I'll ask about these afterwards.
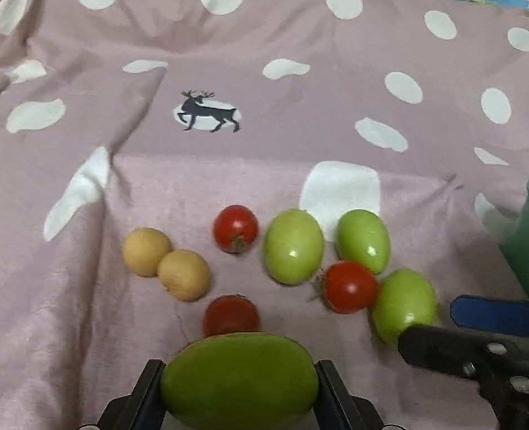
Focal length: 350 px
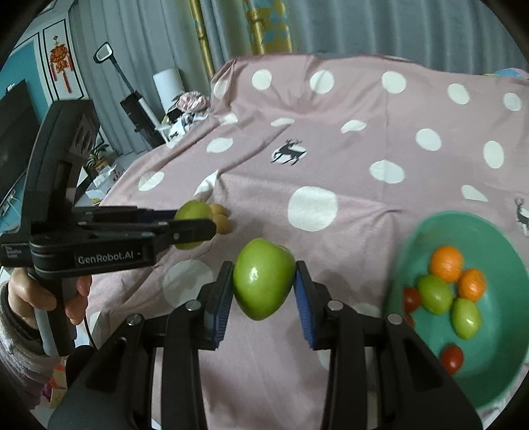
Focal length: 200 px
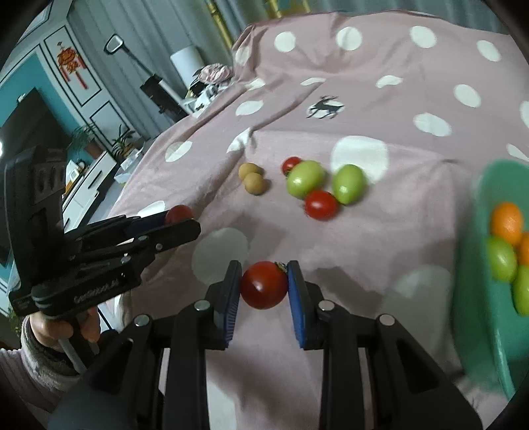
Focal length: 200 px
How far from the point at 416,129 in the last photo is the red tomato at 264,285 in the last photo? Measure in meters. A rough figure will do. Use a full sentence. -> The vector from the red tomato at 264,285 in the last photo to the point at 416,129 in the last photo has a length of 0.31 m.
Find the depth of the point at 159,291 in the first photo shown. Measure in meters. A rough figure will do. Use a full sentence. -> The camera sees the point at 159,291 in the first photo shown at a depth of 0.18 m.
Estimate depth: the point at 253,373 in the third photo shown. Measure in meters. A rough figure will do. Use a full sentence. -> The image puts the point at 253,373 in the third photo shown at a depth of 0.13 m.
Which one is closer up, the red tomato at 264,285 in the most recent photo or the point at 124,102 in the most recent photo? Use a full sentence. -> Between the red tomato at 264,285 in the most recent photo and the point at 124,102 in the most recent photo, the one that comes first in depth is the red tomato at 264,285 in the most recent photo.
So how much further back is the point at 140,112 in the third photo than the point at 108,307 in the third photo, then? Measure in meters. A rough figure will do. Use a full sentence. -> The additional distance from the camera to the point at 140,112 in the third photo, beyond the point at 108,307 in the third photo, is 1.49 m.
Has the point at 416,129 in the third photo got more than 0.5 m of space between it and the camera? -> Nope.
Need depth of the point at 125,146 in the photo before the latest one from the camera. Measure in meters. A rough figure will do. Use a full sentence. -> The point at 125,146 in the photo before the latest one has a depth from the camera of 1.79 m.
